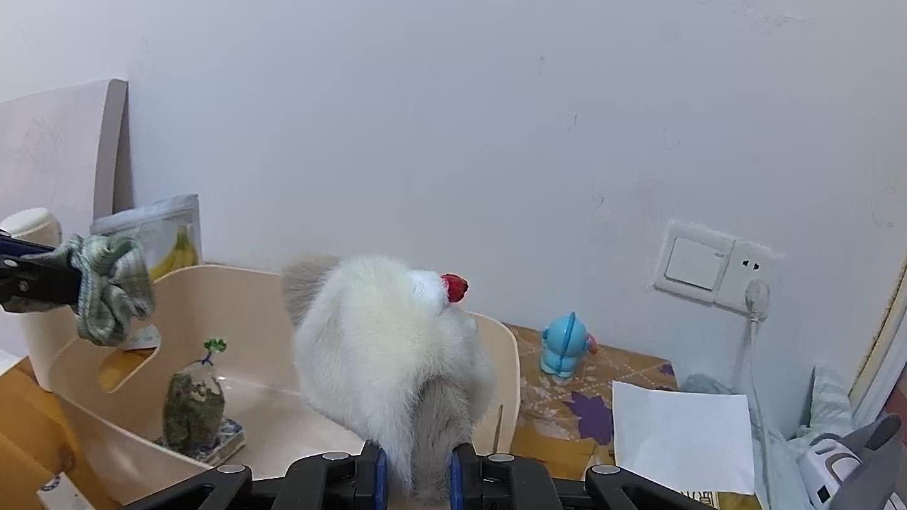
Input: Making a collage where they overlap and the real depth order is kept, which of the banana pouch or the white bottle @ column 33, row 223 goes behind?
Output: the banana pouch
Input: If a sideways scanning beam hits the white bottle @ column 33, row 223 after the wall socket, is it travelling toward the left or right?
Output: left
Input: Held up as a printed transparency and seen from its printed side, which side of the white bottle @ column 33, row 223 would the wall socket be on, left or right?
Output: right
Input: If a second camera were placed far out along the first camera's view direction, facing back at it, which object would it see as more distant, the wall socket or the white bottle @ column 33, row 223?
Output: the white bottle
